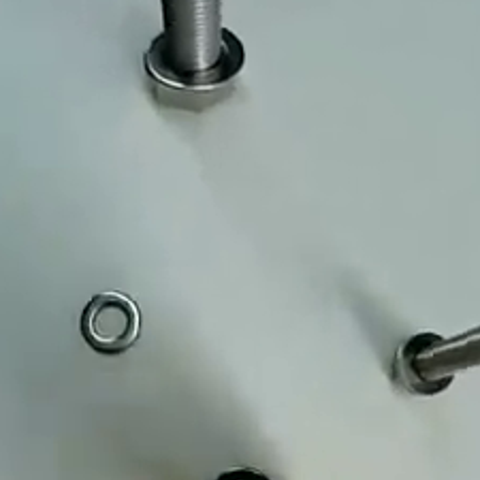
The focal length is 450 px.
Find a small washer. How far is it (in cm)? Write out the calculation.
Pixel: (105, 301)
Edge pixels: (109, 291), (109, 353)
Span in the image = 353 − 291 = 62 px
Actual span ≈ 2.0 cm
Depth = focal length × actual span / span in the image = 450 × 2.0 / 62 = 14.5 cm
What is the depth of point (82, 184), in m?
0.16
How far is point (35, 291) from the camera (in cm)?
14.6
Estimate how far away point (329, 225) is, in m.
0.15
